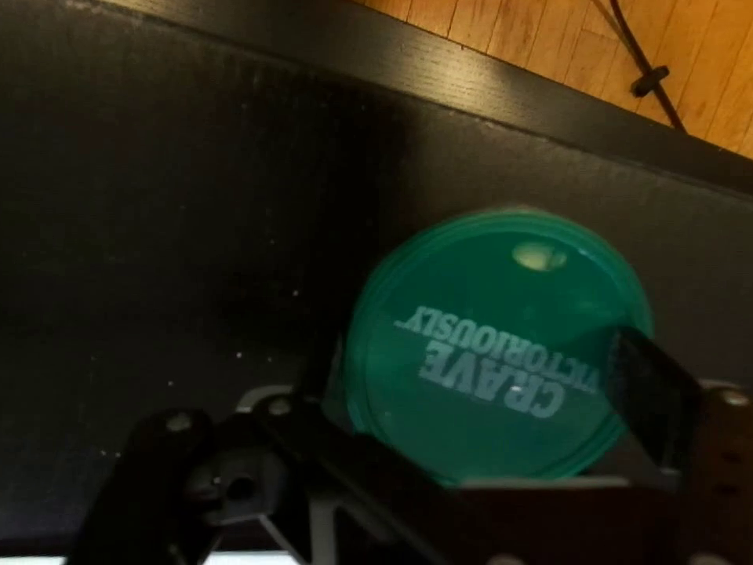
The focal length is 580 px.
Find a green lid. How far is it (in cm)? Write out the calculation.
Position in the image: (496, 300)
Opposite edges: (356, 305), (602, 378)
Span in pixels = sqrt((602 - 356)^2 + (378 - 305)^2) = 257 px
Actual span: about 7.1 cm
Distance = focal length * actual span / span in pixels = 580 * 7.1 / 257 = 16.0 cm
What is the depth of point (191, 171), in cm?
14.5
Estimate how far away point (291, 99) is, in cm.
14.1
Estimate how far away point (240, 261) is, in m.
0.153
